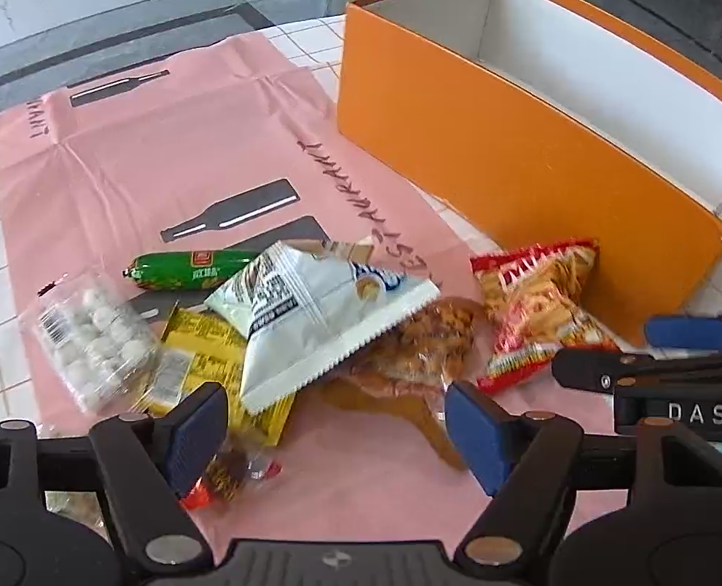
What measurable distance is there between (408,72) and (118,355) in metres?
0.253

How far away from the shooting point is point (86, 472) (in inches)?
3.37

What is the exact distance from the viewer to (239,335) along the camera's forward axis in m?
0.294

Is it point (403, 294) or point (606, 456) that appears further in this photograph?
point (403, 294)

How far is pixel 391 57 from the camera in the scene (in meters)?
0.342

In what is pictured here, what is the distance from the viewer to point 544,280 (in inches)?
11.40

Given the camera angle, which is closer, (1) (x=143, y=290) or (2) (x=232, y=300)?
(2) (x=232, y=300)

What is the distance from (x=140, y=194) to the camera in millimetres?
367

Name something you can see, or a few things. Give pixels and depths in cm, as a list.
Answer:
- yellow pack [203,359]: 28.3 cm
- white bag [312,315]: 24.9 cm
- green sausage [189,270]: 31.0 cm
- pink mat [145,155]: 39.0 cm

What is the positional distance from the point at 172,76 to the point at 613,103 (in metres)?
0.419

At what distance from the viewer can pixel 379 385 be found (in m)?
0.281

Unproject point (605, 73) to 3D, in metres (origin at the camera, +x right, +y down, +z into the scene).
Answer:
(0.230, -0.200, 0.438)

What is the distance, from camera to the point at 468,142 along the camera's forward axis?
0.341 meters

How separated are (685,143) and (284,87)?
370mm

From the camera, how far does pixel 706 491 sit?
0.216 feet

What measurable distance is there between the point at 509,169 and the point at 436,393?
5.85 inches

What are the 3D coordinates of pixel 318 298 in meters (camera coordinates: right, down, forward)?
(-0.020, 0.002, 0.250)

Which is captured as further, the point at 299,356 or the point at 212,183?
the point at 212,183
